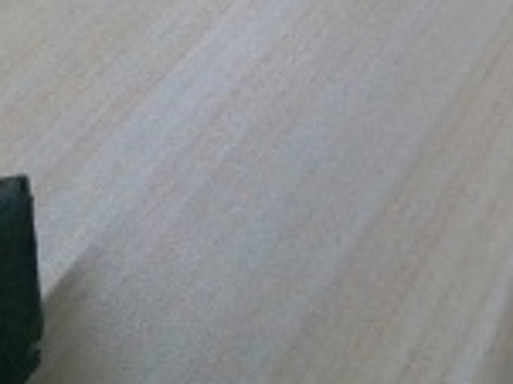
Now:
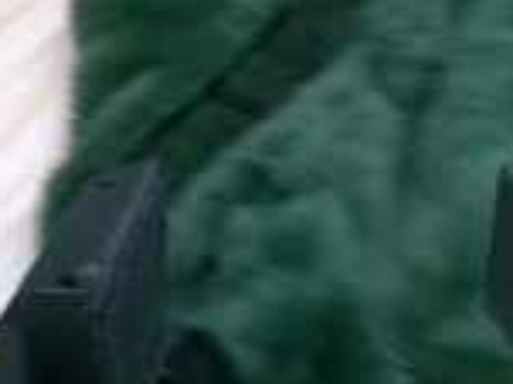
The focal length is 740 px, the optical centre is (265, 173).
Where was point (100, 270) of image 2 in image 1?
on the gripper
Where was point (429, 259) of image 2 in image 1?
out of view
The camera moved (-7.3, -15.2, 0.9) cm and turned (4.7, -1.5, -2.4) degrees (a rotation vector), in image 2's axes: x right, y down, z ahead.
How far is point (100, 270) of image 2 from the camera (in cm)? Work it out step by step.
Same point in image 1: it moves with the camera, so can't triangulate
Depth ≈ 7.5 cm
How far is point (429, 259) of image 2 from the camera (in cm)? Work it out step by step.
Same point in image 1: out of view, so can't triangulate
Depth ≈ 14.8 cm
